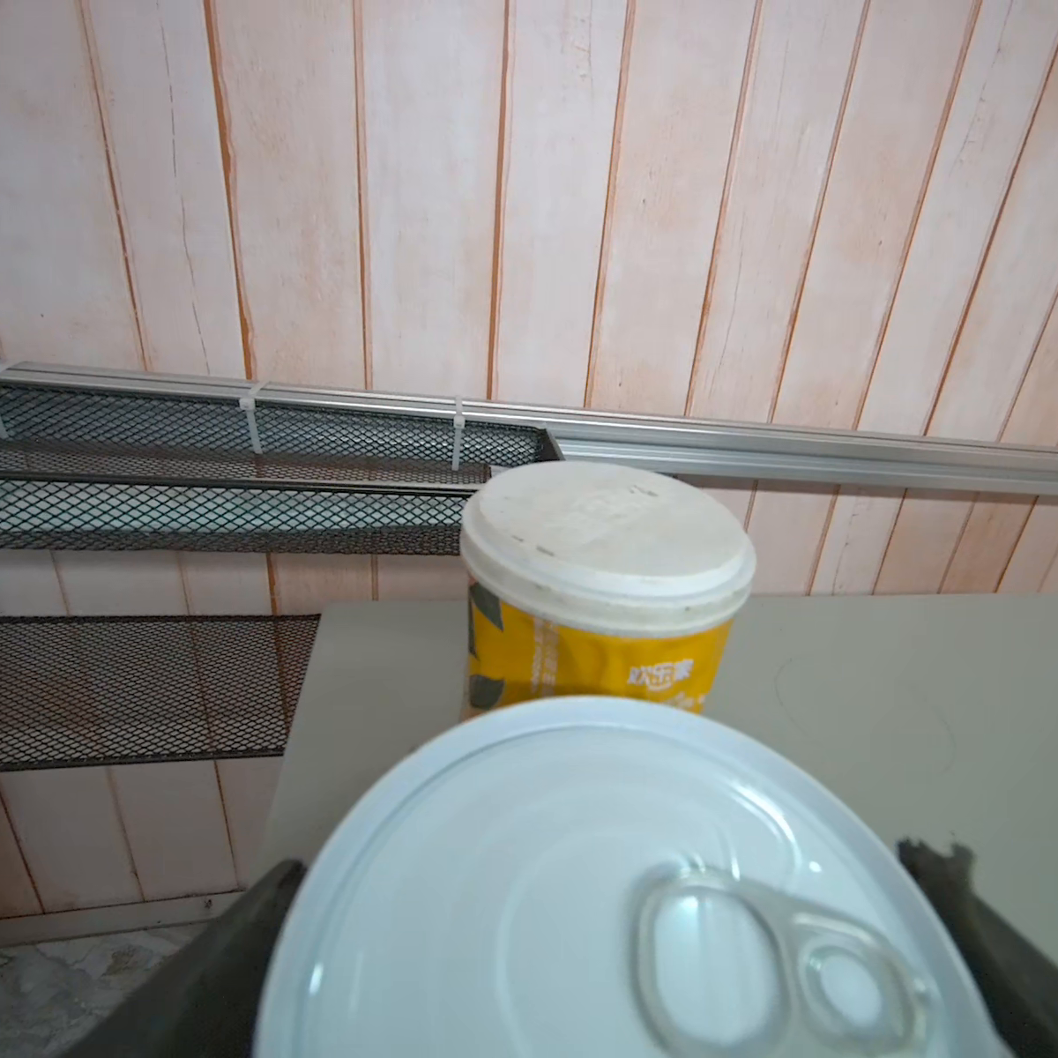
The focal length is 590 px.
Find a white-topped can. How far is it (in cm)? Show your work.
Pixel: (613, 563)
Endpoints: (469, 588), (751, 585)
Size in pixels = sqrt((751 - 469)**2 + (588 - 585)**2) = 282 px
Physical size ~ 5.7 cm
Depth = focal length * physical size / size in pixels = 590 * 5.7 / 282 = 11.9 cm
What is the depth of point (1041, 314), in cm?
45.8
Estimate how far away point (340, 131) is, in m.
0.31
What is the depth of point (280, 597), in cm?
40.8
